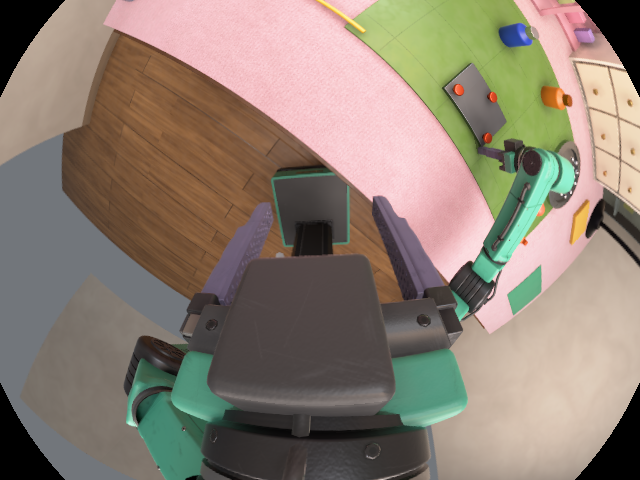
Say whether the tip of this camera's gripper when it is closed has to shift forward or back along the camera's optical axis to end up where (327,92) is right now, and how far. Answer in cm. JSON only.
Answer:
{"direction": "forward", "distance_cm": 19.7}

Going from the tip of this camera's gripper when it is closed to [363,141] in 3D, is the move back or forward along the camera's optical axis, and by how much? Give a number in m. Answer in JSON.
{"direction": "forward", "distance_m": 0.256}

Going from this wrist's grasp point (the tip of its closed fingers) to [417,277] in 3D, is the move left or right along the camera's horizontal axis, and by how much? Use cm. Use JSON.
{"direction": "right", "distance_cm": 4.1}

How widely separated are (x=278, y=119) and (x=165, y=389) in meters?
0.483

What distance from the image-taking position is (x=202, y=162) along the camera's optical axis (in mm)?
1181

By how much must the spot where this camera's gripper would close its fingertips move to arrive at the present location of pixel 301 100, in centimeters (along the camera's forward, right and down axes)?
(20.7, -4.0, -26.6)

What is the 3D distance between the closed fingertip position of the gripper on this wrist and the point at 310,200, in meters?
0.934

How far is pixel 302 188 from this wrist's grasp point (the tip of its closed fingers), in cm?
91.3

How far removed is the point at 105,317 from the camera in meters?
1.865

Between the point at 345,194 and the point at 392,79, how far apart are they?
73.0 cm

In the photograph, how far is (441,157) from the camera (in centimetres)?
42.9

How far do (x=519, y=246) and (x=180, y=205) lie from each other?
2044mm

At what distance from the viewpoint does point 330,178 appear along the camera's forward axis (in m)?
1.012

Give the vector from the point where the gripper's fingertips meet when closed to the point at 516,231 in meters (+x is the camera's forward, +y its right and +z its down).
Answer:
(0.080, 0.330, 0.011)

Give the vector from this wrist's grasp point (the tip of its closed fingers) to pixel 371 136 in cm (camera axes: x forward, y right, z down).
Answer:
(24.9, 11.2, -20.1)

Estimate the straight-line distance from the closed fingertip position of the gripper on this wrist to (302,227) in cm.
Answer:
95.8

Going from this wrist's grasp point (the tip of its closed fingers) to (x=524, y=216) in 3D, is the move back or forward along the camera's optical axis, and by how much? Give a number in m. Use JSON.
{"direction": "forward", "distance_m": 0.057}

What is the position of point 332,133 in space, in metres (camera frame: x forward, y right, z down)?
(0.415, 0.027, -0.230)

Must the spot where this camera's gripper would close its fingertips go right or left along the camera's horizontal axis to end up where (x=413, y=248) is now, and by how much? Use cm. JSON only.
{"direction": "right", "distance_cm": 4.6}

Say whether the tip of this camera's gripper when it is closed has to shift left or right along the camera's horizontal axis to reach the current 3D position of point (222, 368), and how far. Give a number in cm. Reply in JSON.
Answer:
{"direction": "left", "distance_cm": 1.7}
